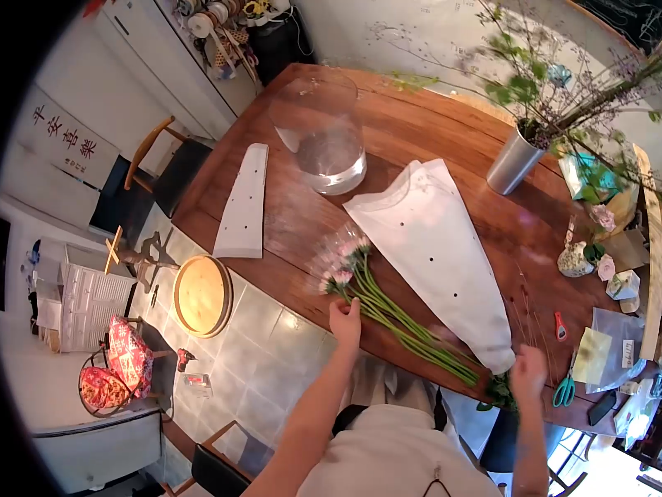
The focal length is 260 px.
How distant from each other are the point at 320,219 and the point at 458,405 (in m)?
1.24

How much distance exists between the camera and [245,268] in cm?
73.8

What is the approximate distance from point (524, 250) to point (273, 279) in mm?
713

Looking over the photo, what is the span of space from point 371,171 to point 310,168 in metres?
0.17

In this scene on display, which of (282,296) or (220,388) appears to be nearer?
(282,296)

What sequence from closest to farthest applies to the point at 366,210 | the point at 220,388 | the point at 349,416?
1. the point at 349,416
2. the point at 366,210
3. the point at 220,388

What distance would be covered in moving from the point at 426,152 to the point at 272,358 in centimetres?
140.0

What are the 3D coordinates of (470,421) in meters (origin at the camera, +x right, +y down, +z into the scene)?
(0.705, 0.940, 0.982)

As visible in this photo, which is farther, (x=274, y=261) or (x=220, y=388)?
(x=220, y=388)

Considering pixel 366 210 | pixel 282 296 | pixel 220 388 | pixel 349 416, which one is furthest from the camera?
pixel 220 388

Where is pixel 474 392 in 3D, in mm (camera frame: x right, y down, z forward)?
(352, 371, 497)

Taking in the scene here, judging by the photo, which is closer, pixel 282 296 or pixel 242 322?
pixel 282 296

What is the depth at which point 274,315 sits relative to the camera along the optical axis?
1479 millimetres

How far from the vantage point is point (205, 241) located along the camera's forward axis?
79.2 cm

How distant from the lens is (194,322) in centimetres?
165.6

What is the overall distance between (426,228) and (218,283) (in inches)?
57.27

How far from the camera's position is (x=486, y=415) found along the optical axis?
951 millimetres

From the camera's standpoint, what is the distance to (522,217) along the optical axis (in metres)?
0.57

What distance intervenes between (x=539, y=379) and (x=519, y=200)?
1.686ft

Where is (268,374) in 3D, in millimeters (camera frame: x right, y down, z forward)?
(-425, 782, 1445)

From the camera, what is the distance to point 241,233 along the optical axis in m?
0.75

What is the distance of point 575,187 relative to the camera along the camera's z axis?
1.594 feet

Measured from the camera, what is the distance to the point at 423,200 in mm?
550
